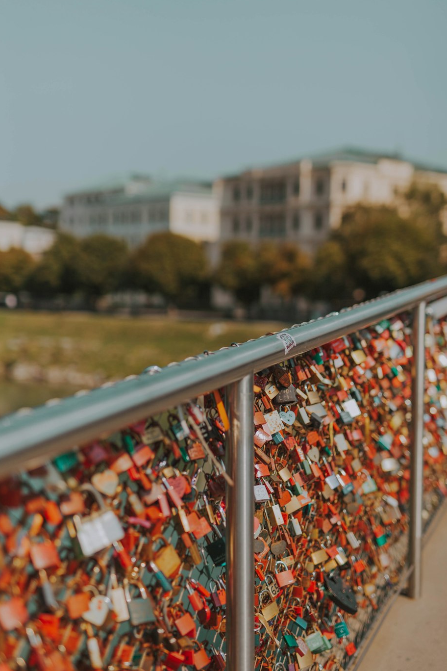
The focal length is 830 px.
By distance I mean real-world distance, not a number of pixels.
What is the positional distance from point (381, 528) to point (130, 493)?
1782 mm

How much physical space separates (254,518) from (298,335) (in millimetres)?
436

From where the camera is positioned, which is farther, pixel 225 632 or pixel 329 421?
pixel 329 421

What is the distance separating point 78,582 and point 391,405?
6.38ft

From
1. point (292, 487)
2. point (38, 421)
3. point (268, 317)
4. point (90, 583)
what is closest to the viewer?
point (38, 421)

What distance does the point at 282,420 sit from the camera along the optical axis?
2.09 m

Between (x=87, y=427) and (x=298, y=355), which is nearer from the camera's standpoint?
(x=87, y=427)

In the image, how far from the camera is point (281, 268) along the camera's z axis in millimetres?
73198

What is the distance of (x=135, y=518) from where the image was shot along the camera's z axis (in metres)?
1.50

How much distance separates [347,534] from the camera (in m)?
2.64

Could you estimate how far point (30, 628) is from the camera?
4.12ft

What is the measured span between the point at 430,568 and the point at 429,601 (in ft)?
1.18

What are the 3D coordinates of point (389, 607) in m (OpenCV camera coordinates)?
(0.63, 1.03, 3.17)

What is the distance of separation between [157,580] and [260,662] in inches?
22.4

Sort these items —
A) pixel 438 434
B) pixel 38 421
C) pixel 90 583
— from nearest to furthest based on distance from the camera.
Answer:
pixel 38 421 → pixel 90 583 → pixel 438 434

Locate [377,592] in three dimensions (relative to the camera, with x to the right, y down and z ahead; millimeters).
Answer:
(556, 930, 3020)

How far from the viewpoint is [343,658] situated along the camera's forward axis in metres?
2.61

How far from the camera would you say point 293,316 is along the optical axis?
75277 millimetres

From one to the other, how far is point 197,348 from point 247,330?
6.68 m

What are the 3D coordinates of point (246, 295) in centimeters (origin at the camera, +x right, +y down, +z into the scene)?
(219, -376, 7850)

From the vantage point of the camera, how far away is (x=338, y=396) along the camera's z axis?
2502mm

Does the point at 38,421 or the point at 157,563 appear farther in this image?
the point at 157,563

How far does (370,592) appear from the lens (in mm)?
2923
